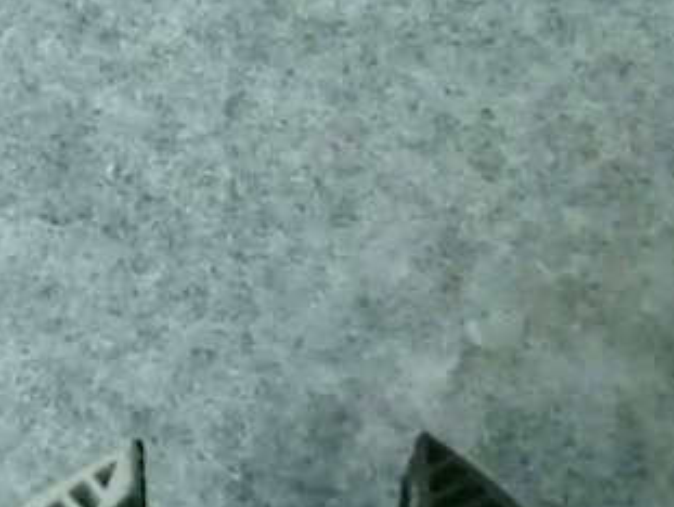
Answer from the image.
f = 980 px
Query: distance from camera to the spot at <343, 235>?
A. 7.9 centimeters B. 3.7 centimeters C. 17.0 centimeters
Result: C. 17.0 centimeters
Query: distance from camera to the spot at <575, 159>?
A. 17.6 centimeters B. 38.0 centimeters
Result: A. 17.6 centimeters
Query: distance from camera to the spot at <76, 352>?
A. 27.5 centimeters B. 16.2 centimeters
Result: B. 16.2 centimeters
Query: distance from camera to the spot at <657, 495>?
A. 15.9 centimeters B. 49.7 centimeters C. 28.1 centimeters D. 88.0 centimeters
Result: A. 15.9 centimeters
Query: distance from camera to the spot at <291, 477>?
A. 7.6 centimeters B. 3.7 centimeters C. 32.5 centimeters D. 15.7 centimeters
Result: D. 15.7 centimeters
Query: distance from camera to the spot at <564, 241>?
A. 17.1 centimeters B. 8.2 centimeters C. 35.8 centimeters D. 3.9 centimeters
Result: A. 17.1 centimeters
